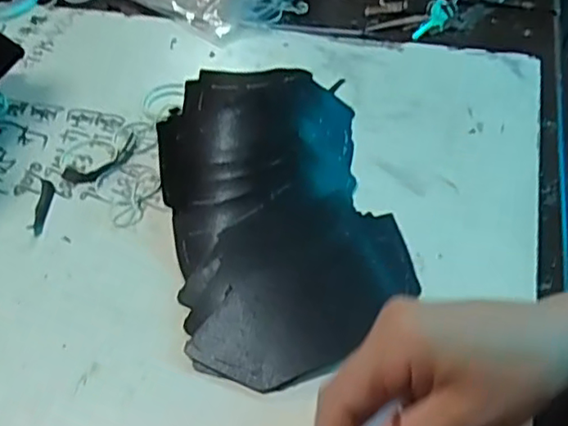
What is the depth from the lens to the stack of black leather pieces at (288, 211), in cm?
42.5
